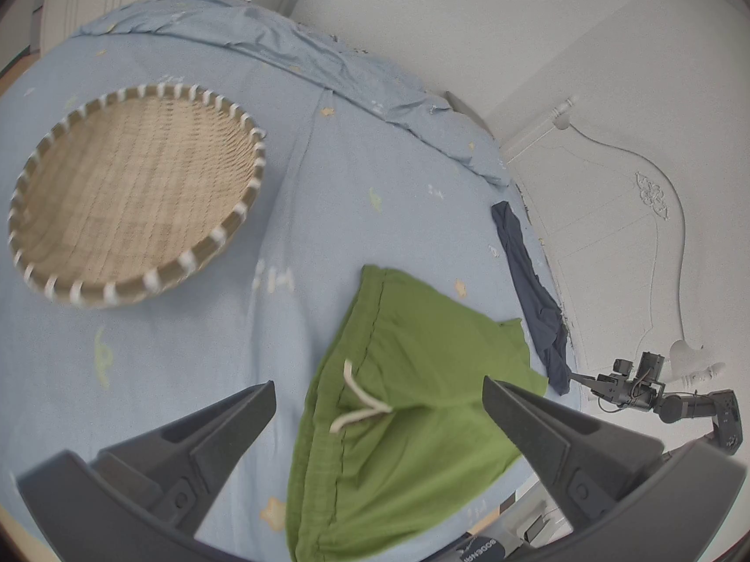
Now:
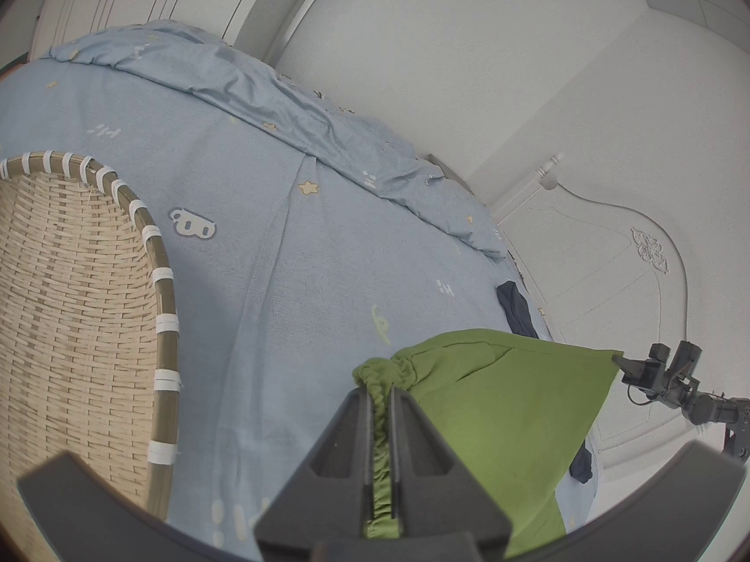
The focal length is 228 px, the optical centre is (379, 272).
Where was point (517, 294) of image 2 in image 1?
[510, 214]
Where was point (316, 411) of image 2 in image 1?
[327, 231]
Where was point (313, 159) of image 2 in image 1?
[330, 91]
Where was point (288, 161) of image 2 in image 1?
[311, 93]
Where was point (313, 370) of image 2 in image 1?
[327, 211]
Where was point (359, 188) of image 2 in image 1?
[368, 114]
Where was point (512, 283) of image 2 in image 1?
[505, 203]
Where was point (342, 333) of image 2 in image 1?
[348, 197]
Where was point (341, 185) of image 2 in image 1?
[352, 111]
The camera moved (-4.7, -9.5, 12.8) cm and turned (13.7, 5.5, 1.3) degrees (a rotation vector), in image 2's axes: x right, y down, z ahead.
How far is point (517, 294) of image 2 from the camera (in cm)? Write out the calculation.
Match in image 1: (510, 214)
Lens distortion: too large to triangulate
Depth by eye ≈ 58.9 cm
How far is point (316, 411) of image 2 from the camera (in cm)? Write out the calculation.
Match in image 1: (327, 231)
Lens distortion: too large to triangulate
Depth by eye ≈ 16.5 cm
